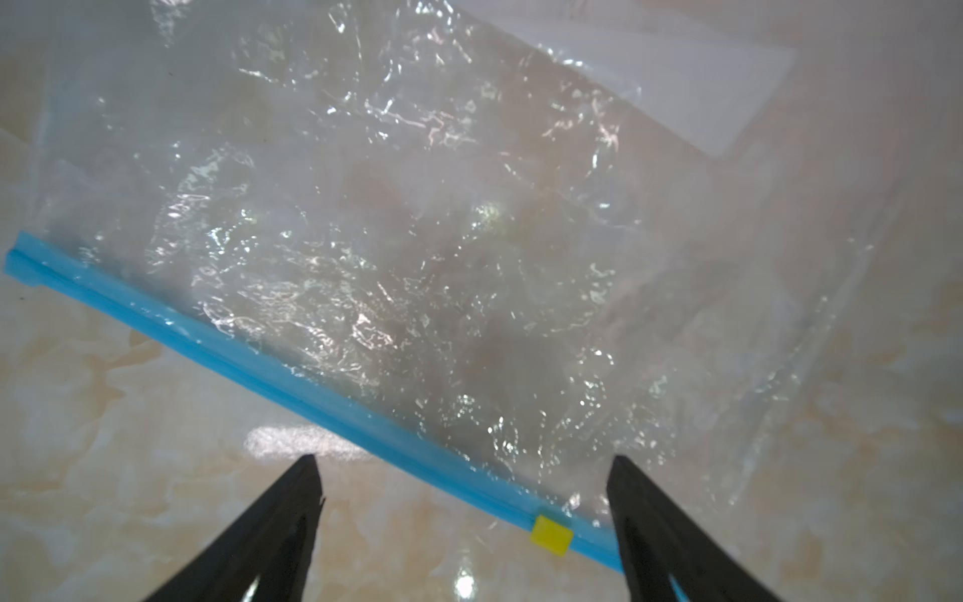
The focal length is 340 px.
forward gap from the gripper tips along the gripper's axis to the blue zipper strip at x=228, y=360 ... 3.5 centimeters
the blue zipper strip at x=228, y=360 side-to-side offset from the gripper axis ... left: 8.8 centimeters
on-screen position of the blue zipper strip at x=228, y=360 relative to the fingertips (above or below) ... above
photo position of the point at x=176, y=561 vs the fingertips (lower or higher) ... lower
